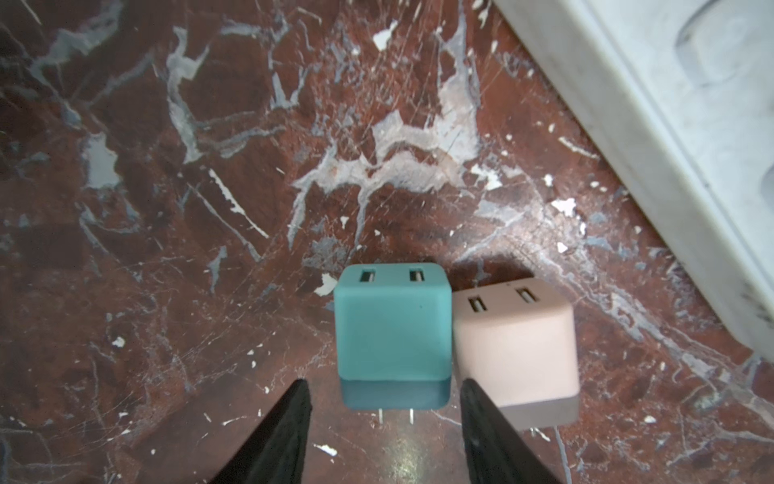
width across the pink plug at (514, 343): 40mm
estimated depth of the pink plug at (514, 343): 90mm
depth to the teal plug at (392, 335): 92mm
